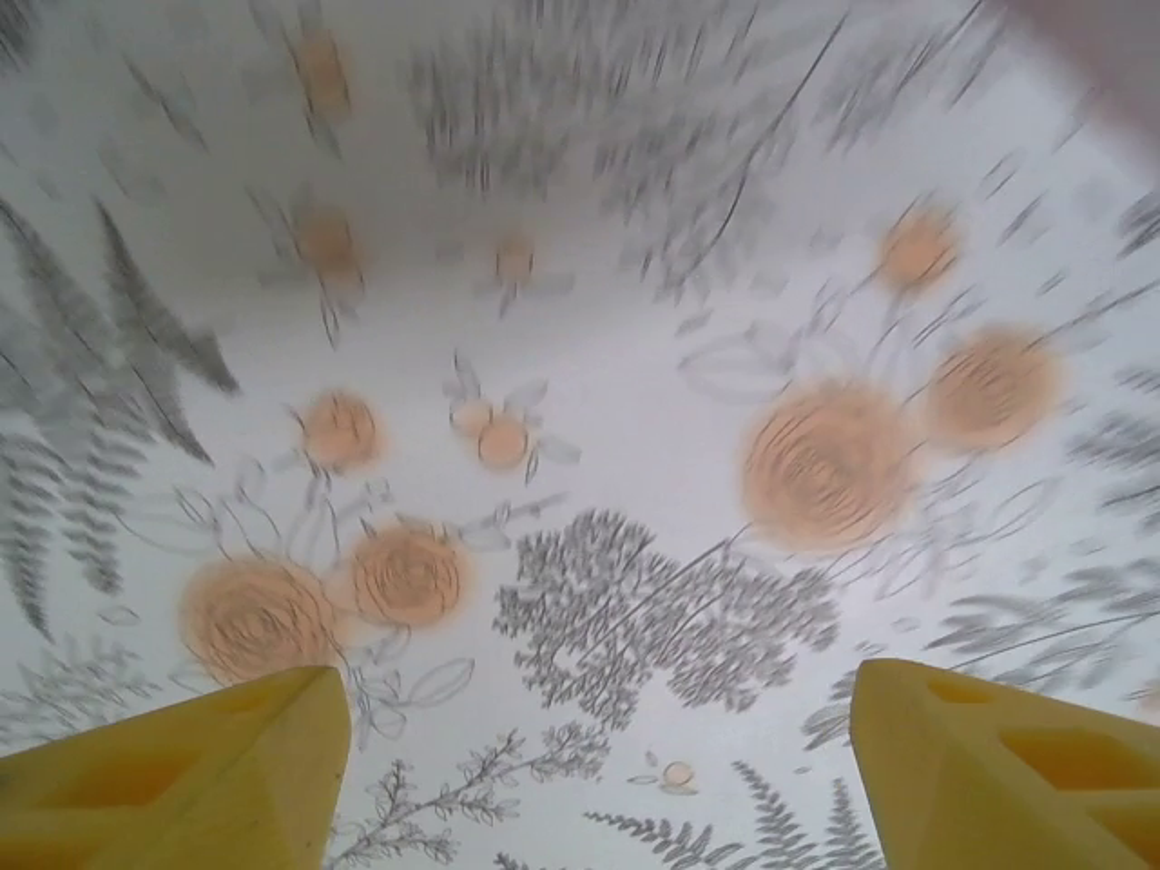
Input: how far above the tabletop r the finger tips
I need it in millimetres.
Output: The fingertips are 80 millimetres off the tabletop.
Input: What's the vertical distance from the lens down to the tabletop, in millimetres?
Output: The camera is 162 millimetres above the tabletop.
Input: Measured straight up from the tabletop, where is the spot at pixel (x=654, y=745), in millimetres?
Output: The spot at pixel (x=654, y=745) is 0 millimetres above the tabletop.
